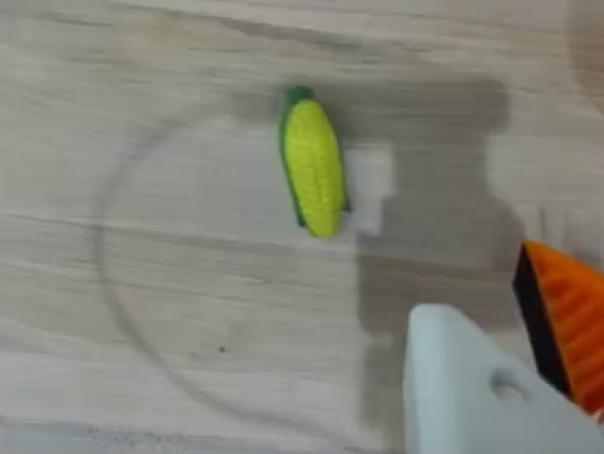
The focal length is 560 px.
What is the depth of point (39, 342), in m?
0.373
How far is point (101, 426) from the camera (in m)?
0.377
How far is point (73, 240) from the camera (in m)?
0.372
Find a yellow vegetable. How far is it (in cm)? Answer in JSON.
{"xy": [309, 142], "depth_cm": 33.6}
